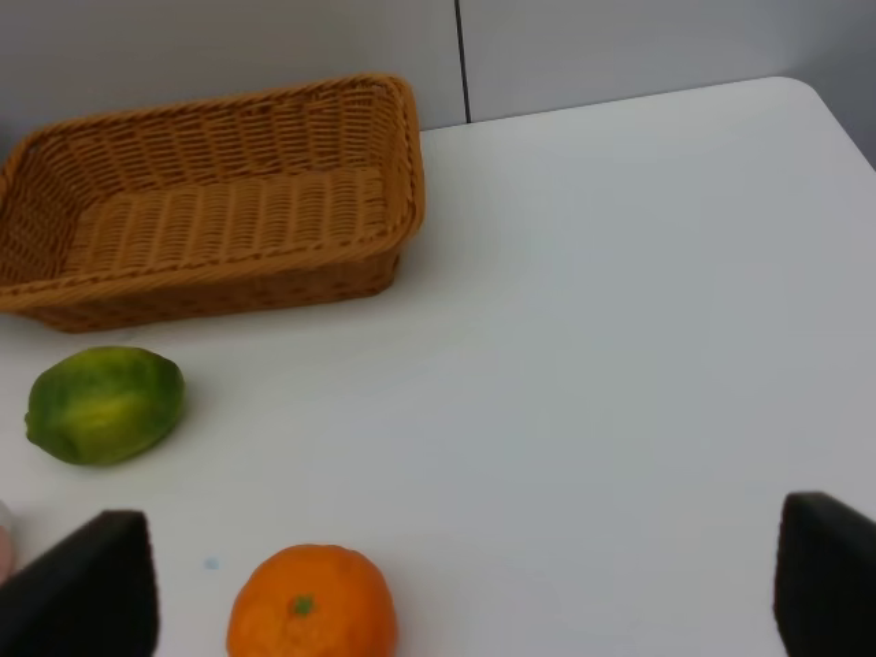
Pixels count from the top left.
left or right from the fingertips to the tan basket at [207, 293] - Left
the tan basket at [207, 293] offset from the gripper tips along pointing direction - 38.1 centimetres
